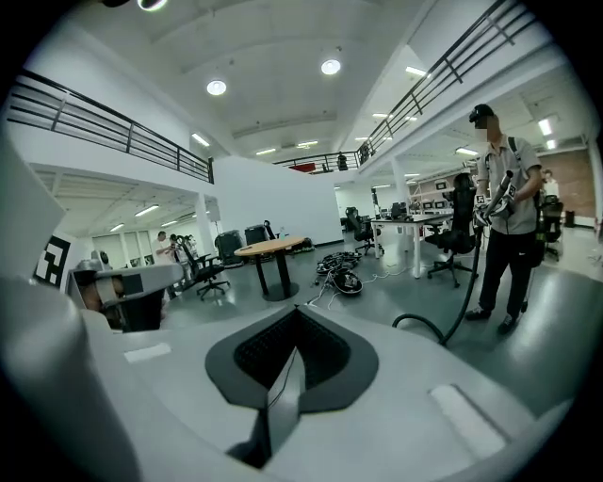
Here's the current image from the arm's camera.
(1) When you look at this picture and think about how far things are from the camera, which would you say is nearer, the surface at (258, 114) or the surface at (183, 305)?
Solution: The surface at (183, 305)
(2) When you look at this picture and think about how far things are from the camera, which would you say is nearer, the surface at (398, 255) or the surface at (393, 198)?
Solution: The surface at (398, 255)
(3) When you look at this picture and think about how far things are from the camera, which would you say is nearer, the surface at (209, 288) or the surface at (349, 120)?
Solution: The surface at (209, 288)
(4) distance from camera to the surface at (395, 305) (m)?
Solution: 1.15 m
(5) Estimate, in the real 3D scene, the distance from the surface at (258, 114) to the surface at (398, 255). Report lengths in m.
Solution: 6.88 m
